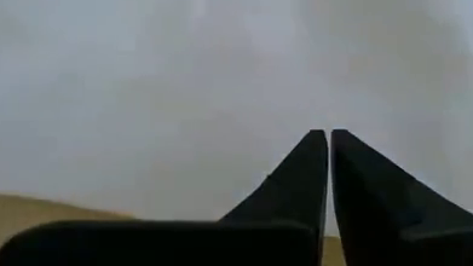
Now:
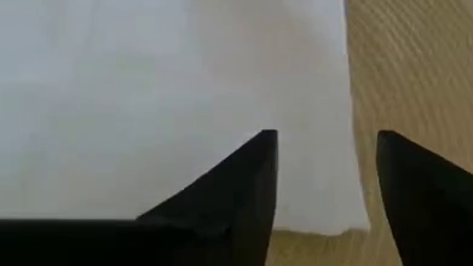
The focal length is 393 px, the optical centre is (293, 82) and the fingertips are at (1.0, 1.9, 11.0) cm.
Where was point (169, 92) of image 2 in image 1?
[289, 89]
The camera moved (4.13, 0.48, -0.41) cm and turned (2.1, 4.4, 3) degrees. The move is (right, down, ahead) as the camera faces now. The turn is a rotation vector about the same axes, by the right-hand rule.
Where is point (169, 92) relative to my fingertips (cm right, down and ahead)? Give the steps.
Match in image 1: (289, 89)
Lens distortion: small
With the camera's turn undone = (289, 89) rotated by (-2.1, -4.4, -3) degrees = (259, 104)
Shift in x = 259 - 169 = 90 px
Pixels from centre = 259 - 293 = -34 px
Depth = (focal length × move right - pixels from centre × move ahead) / shift = (393 × 4.13 - (-34) × (-0.41)) / 90 = (1623.09 - 13.94) / 90 = 1609.15 / 90 = 17.9 cm
Right of the camera = (x - centre x) × depth / focal length = (169 - 293) × 17.9 / 393 = -5.6 cm
Down from the camera = (y - centre y) × depth / focal length = (92 - 82) × 17.9 / 393 = 0.5 cm
Offset = (right, down, depth) - fingertips = (-5.6, 0.5, 17.9) - (1.0, 1.9, 11.0) = (-6.6, -1.4, 6.9) cm
Would closing now pinch that exact spot? no
